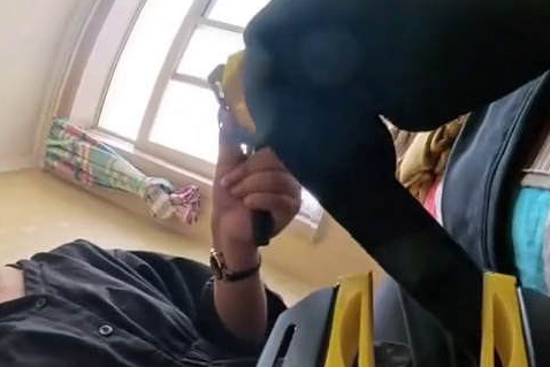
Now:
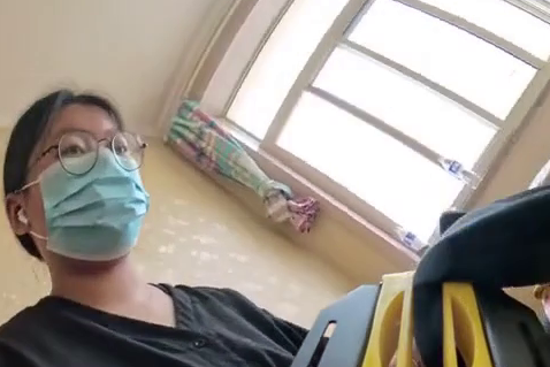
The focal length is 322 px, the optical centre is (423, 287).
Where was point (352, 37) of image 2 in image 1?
[211, 16]
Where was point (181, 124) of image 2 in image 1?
[54, 145]
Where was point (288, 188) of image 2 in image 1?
[167, 181]
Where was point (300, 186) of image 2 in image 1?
[180, 177]
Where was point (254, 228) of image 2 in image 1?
[144, 231]
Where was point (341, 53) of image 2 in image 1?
[201, 34]
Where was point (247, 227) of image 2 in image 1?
[135, 231]
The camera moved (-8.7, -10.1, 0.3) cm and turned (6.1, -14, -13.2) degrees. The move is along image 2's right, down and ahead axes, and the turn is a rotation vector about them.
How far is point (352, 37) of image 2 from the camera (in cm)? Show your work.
In image 1: (211, 16)
Lens distortion: too large to triangulate
Estimated depth ≈ 172.2 cm
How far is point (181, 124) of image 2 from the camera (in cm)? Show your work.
In image 1: (54, 145)
Lens distortion: too large to triangulate
Estimated depth ≈ 169.3 cm
